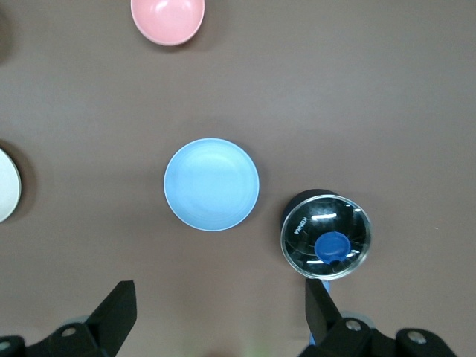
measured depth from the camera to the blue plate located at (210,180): 62.2 centimetres
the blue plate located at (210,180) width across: 19.9 centimetres
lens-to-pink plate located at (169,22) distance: 56.8 centimetres
